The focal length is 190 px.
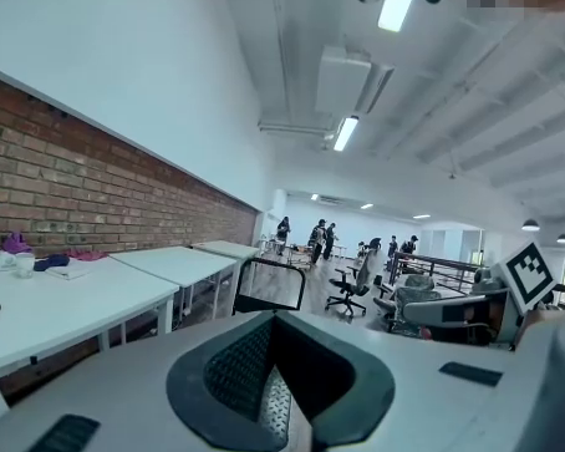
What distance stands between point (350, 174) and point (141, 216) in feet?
14.344

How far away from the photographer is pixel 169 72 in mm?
877

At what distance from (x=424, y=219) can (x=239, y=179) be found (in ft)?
16.498

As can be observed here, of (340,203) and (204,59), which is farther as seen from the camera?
(340,203)

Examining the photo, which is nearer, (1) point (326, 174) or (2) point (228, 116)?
(2) point (228, 116)

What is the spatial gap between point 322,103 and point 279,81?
76.1cm

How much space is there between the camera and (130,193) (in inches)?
39.01

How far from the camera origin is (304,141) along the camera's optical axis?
4.201 meters

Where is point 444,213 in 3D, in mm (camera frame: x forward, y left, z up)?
(4025, -4173, 302)

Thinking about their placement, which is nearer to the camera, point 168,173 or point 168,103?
point 168,103

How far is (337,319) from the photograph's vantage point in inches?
95.63

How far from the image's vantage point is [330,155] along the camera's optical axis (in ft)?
14.523

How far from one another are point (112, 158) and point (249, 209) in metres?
3.156

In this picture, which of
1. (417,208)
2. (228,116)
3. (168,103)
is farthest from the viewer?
(417,208)

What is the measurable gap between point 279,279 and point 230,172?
8.335 feet

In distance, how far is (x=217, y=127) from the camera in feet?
5.466

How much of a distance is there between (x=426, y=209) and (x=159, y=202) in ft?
17.714

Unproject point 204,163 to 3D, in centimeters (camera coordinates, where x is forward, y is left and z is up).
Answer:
(160.9, 71.9, 58.2)

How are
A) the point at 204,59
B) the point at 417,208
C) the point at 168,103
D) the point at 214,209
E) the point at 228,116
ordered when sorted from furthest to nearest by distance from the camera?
the point at 417,208
the point at 214,209
the point at 228,116
the point at 204,59
the point at 168,103

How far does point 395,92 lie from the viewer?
88.72 inches

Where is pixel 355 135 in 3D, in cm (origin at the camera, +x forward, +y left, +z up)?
(369.9, -158.5, 194.8)

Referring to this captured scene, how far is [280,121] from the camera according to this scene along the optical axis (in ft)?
10.936

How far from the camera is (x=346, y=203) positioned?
16.413 ft
